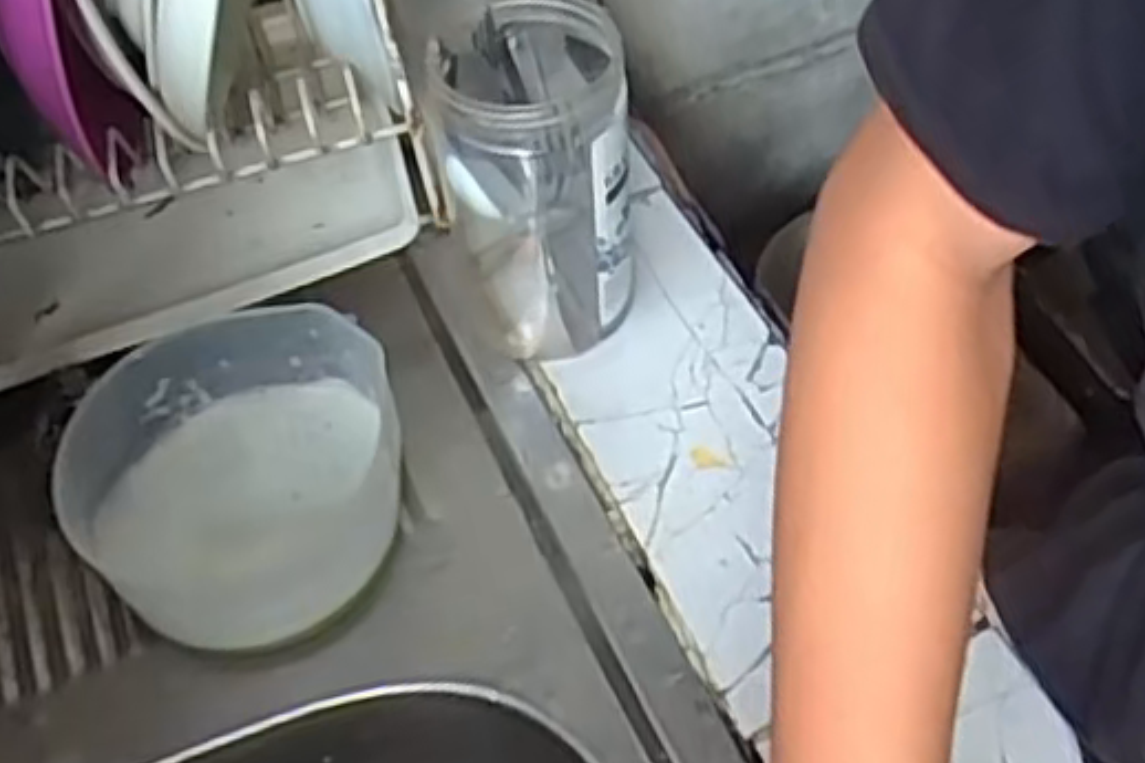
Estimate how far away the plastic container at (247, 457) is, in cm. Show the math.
Edge pixels: (50, 477), (401, 477)
Actual size ≈ 16.2 cm
Size in the image = 401 − 50 = 351 px
Focal length ≈ 1290 px
Depth = focal length × actual size ÷ size in the image = 1290 × 16.2 ÷ 351 = 59.5 cm
